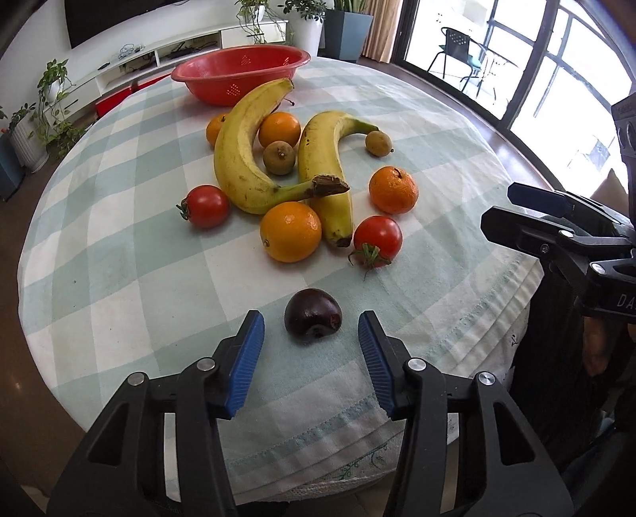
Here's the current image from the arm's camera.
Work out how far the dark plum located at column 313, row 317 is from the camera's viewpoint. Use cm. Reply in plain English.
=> The distance between the lens and the dark plum located at column 313, row 317 is 13.6 centimeters.
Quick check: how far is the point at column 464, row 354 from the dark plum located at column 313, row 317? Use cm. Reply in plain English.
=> The vector from the point at column 464, row 354 to the dark plum located at column 313, row 317 has a length of 11.9 centimeters.
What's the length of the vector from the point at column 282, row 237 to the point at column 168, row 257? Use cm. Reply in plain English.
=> Taking depth into account, the point at column 282, row 237 and the point at column 168, row 257 are 9.8 centimeters apart.
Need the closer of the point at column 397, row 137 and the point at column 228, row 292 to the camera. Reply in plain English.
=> Of the point at column 397, row 137 and the point at column 228, row 292, the shallower in depth is the point at column 228, row 292.
